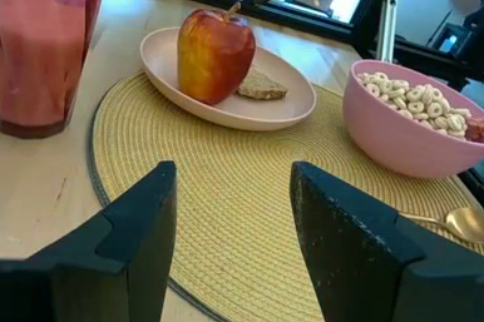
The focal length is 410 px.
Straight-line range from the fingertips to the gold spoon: 37.4 centimeters.
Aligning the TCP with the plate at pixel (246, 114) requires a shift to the right.
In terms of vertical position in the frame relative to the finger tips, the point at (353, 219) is further down.
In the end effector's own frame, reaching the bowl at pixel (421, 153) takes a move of 20.5 centimeters right, 11.8 centimeters down and 25.1 centimeters forward.
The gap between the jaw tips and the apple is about 27.1 centimeters.
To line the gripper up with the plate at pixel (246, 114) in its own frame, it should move 4.1 centimeters right and 9.4 centimeters down.
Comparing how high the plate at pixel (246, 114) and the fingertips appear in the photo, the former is higher.
